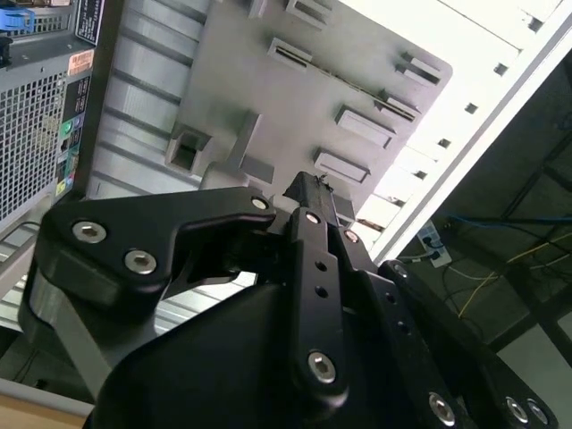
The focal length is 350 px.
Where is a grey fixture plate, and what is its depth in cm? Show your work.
Position in the image: (235, 79)
Opposite edges: (193, 64), (412, 132)
Apparent span = sqrt((412 - 193)^2 + (132 - 64)^2) = 229 px
Physical span ≈ 21.8 cm
Distance = focal length * physical span / apparent span = 350 * 21.8 / 229 = 33.3 cm
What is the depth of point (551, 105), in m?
1.10
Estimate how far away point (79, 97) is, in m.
0.32
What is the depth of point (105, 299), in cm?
6.7
